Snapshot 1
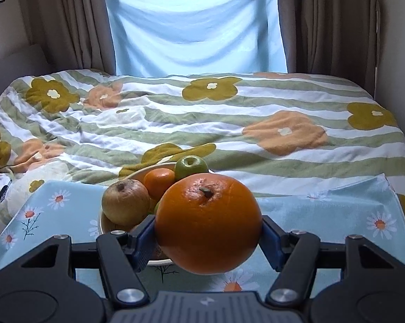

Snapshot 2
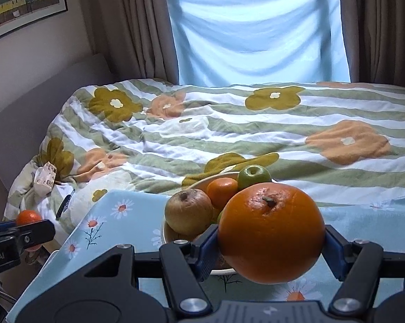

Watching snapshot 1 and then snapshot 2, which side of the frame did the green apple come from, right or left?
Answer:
left
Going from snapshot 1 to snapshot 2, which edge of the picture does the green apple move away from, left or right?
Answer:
left
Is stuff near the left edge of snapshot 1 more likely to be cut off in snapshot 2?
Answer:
no
